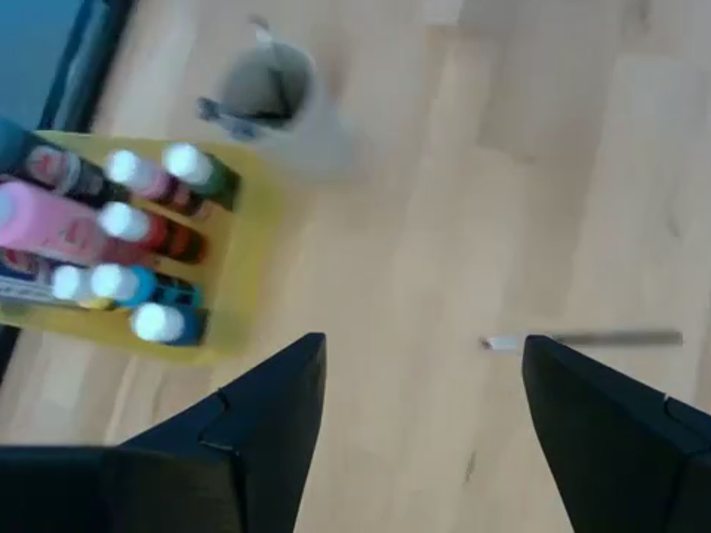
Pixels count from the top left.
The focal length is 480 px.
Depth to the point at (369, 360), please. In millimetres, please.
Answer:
About 402 millimetres.
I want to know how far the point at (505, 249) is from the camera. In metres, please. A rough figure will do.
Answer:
The point at (505, 249) sits about 0.39 metres away.
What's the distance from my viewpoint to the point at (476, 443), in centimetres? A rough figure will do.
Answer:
Estimated at 36 centimetres.
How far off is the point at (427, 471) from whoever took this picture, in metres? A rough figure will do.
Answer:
Roughly 0.37 metres from the viewpoint.
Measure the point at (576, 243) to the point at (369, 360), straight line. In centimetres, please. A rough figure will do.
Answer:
The distance is about 19 centimetres.
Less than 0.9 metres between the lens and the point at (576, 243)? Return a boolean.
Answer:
true
